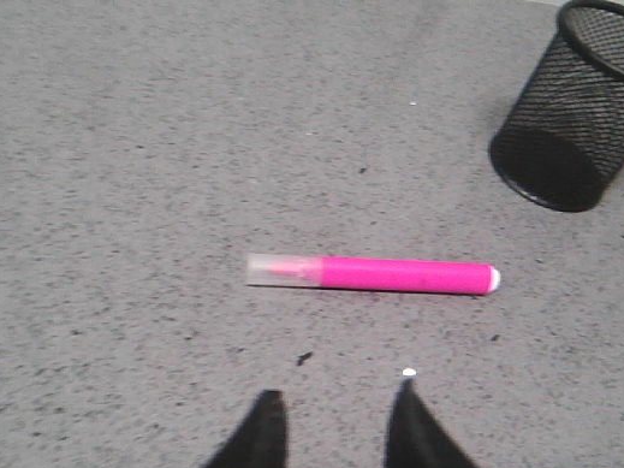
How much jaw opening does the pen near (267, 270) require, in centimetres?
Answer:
About 1.5 centimetres
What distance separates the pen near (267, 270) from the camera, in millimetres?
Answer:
About 278 millimetres
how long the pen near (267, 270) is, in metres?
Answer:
About 0.129 metres
